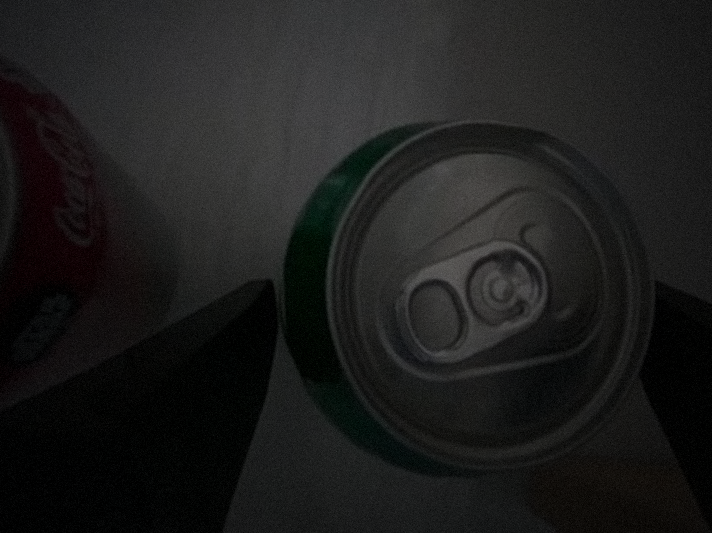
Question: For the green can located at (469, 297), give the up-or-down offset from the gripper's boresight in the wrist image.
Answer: Up by 13mm.

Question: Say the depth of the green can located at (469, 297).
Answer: 88mm.

